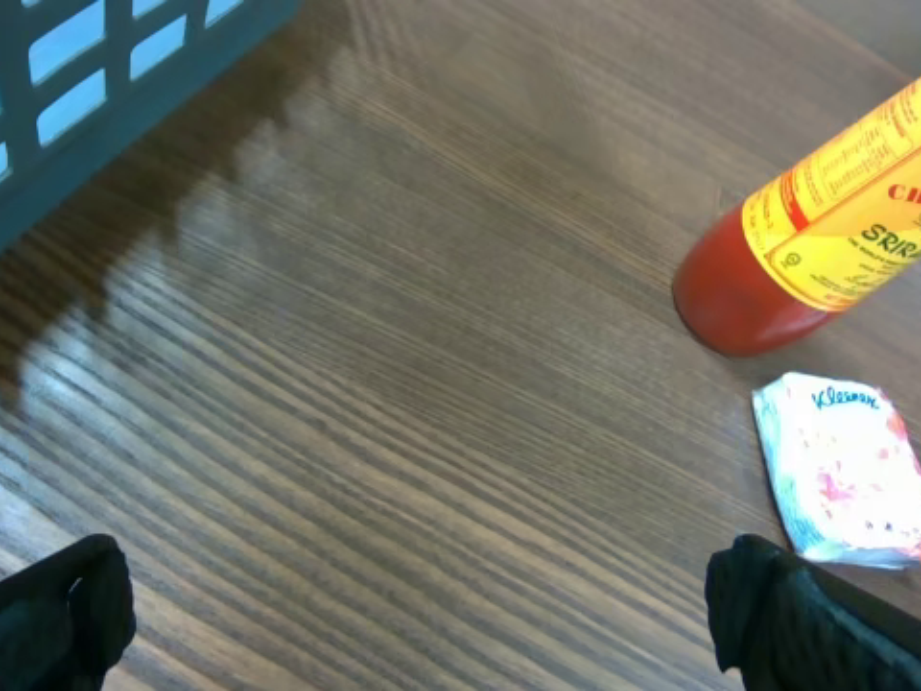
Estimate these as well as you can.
Horizontally, the packet at x=852, y=492 is offset from the gripper to the right.
The bottle at x=908, y=175 is located 8.1 inches from the end effector's fingertips.
Along the tool axis, the packet at x=852, y=492 sits beyond the tool tip by 4.6 inches.
